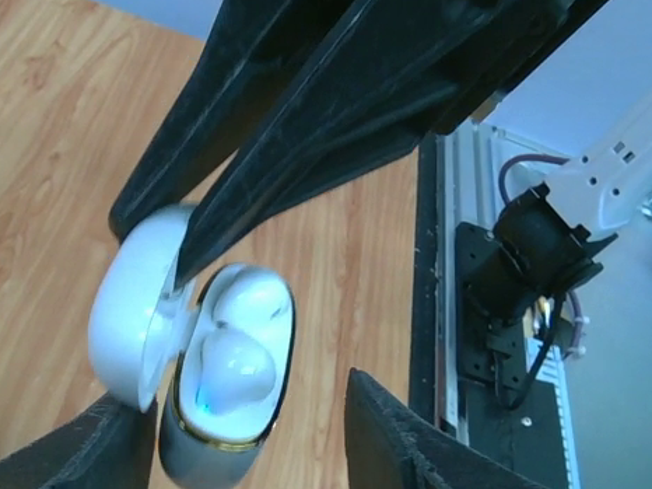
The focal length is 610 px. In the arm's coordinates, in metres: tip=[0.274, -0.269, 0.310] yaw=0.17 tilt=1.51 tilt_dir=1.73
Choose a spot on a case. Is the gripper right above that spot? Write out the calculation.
Case: at (223, 437)
Spot straight below the gripper: (250, 380)
Gap right in the picture ≈ -0.011 m
Gap up in the picture ≈ -0.027 m
Picture right, in the arm's axes = (cos(yaw), sin(yaw)) = (cos(0.17), sin(0.17)) = (0.986, 0.169)
Picture up, in the arm's axes = (-sin(yaw), cos(yaw)) = (-0.169, 0.986)
Move = gap right × picture right + gap up × picture up = -0.011 × (0.986, 0.169) + (-0.027) × (-0.169, 0.986) = (-0.006, -0.028) m
Goal = tip + move = (0.274, -0.269) + (-0.006, -0.028) = (0.268, -0.297) m
Distance to move = √((-0.006)² + (-0.028)²) = 0.029 m
Lined up (within 0.02 m)? 0.029 ≥ 0.02, so no
